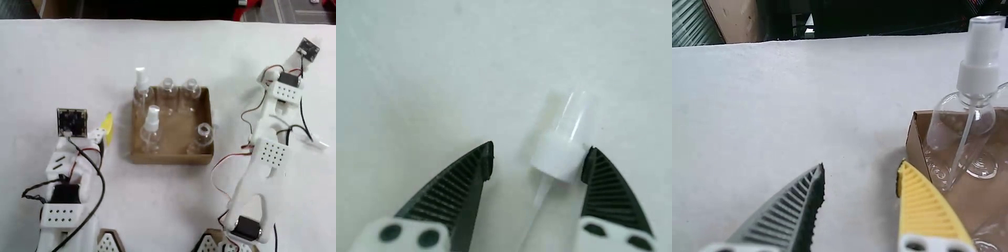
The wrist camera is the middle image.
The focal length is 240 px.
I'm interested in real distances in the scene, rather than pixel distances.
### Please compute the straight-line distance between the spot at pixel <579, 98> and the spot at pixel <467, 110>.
7.2 centimetres

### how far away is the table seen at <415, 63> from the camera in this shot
16.8 centimetres

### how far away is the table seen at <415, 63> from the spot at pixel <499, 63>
6.1 centimetres

